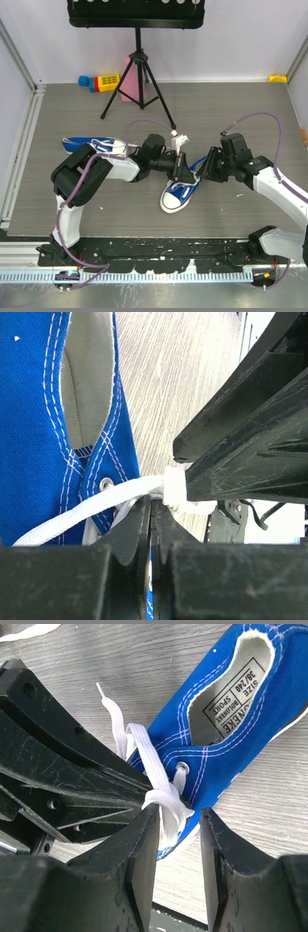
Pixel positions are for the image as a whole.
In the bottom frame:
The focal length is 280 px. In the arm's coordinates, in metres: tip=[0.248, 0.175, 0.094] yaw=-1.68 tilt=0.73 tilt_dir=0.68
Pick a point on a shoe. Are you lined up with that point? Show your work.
Shoe: at (271, 694)
Spot straight below the gripper: (205, 790)
Offset right in the image ≈ 0.038 m
Offset up in the image ≈ 0.061 m
Image right, in the arm's axes = (cos(yaw), sin(yaw)) = (cos(-1.68), sin(-1.68)) = (-0.109, -0.994)
Image up, in the arm's axes = (-sin(yaw), cos(yaw)) = (0.994, -0.109)
Move = offset right * image right + offset up * image up = 0.038 * (-0.109, -0.994) + 0.061 * (0.994, -0.109) = (0.056, -0.044) m
Target = tip + move = (0.248, 0.175) + (0.056, -0.044) = (0.304, 0.131) m
Length of the move = sqrt(0.056^2 + (-0.044)^2) = 0.071 m
Lined up (within 0.02 m)? 0.071 >= 0.02, so no
